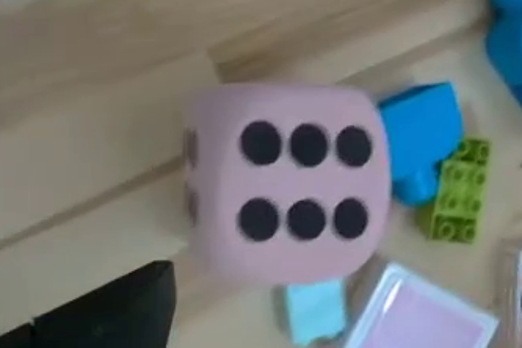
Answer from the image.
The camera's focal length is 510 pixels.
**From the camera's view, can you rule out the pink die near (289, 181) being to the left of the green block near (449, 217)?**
no

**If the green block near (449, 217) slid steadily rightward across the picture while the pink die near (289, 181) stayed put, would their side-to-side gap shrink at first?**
no

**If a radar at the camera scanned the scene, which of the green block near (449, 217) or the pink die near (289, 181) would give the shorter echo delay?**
the pink die

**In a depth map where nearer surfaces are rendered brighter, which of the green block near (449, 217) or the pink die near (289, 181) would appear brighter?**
the pink die

